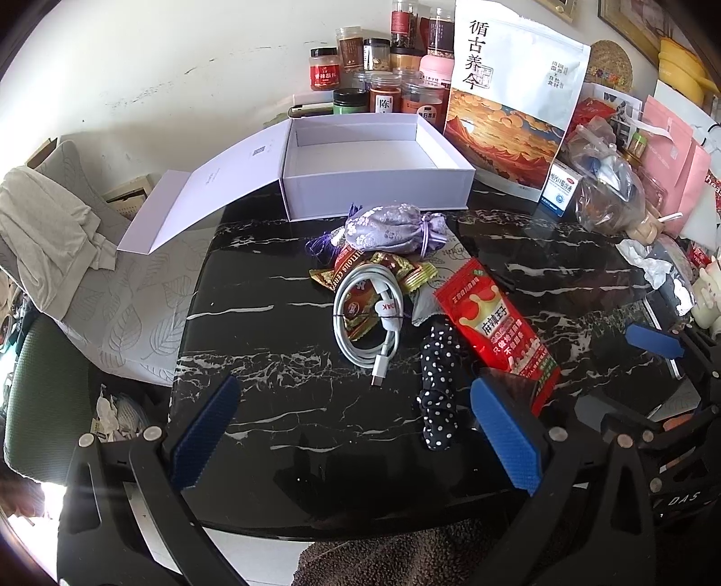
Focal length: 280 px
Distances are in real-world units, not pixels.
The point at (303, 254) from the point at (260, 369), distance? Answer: 128mm
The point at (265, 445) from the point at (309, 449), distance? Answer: 33mm
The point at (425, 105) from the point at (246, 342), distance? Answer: 499mm
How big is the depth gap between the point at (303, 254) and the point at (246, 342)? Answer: 61mm
